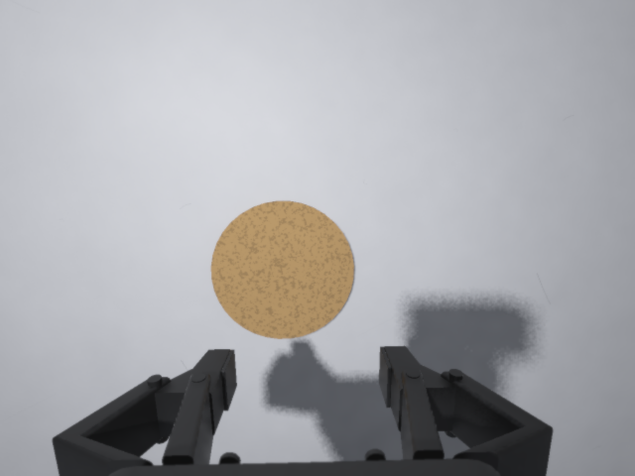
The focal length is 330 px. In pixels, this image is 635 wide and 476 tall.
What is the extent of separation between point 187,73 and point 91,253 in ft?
0.445

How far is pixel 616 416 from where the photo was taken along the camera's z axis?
27.6cm

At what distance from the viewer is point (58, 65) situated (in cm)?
20.5

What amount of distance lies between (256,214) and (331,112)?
8.5cm

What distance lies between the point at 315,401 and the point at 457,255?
155mm

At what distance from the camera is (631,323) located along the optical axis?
0.262 m

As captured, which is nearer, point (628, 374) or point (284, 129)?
point (284, 129)

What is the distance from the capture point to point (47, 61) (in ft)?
0.671

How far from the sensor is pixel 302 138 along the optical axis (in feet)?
0.729

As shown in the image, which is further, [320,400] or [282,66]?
[320,400]

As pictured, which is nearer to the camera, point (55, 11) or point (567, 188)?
point (55, 11)

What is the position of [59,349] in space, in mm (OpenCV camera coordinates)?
(-183, 79, 235)

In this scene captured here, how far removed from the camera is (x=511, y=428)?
0.095 meters

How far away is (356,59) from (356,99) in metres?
0.025

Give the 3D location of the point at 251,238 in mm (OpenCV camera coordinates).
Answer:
(-45, 0, 227)

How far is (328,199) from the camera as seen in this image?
0.230m

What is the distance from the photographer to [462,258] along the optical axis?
244mm
